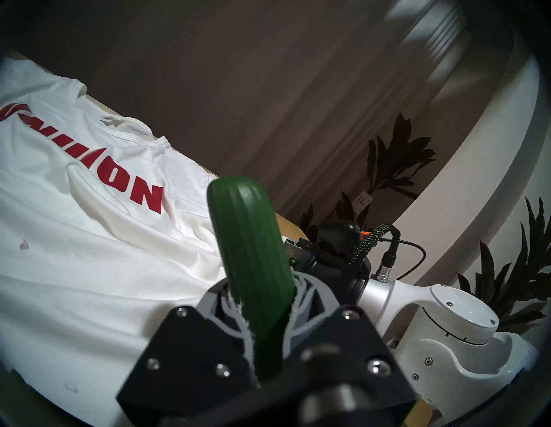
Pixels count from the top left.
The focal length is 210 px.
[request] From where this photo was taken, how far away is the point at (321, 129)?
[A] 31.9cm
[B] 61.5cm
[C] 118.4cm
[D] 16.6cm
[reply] [C]
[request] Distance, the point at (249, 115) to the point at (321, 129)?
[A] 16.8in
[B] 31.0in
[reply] [A]
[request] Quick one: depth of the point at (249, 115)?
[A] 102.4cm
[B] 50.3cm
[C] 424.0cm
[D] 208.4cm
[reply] [A]
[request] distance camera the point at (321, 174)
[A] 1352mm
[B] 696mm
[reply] [A]
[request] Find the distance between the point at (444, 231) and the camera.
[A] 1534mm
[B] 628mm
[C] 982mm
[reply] [B]
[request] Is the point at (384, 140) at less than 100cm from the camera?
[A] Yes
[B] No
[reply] [B]
